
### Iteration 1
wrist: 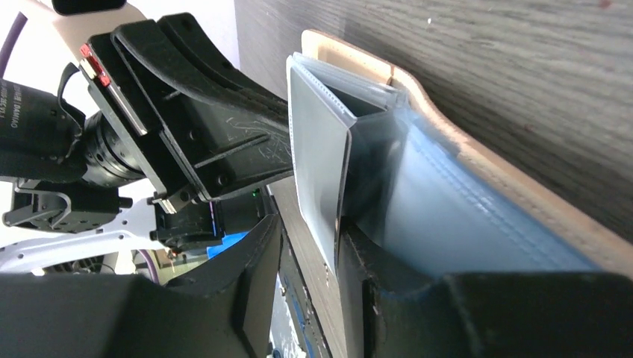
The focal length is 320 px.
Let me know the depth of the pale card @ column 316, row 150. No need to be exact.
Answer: 119 mm

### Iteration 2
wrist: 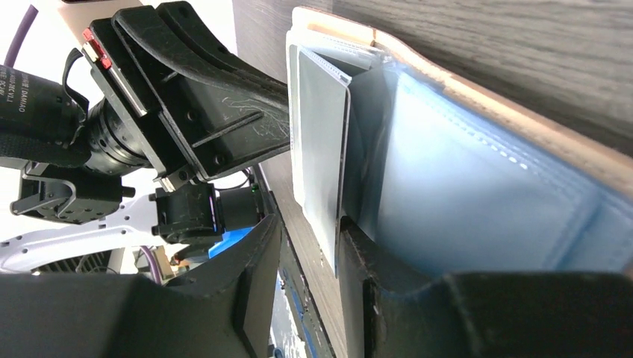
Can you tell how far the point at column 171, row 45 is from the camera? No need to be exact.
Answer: 166 mm
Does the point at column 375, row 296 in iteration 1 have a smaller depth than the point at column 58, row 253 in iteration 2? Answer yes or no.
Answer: yes
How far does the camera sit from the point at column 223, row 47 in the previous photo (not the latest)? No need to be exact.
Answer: 609 mm
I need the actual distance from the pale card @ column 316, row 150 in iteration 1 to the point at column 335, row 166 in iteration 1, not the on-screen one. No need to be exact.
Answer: 15 mm
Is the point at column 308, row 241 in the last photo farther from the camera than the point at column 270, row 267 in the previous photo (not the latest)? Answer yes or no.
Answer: yes
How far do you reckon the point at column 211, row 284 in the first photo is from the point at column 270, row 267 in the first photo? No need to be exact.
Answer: 48 mm
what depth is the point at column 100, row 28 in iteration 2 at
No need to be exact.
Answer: 160 mm
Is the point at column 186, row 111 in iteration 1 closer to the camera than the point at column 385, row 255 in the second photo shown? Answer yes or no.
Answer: no
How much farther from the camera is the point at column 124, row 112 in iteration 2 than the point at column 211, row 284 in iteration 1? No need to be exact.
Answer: 109 mm
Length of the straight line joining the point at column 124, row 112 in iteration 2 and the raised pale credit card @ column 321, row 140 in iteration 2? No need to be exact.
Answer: 123 mm
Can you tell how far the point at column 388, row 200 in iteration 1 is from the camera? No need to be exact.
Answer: 102 mm
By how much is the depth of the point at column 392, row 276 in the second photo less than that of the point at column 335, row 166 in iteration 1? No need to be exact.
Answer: 30 mm
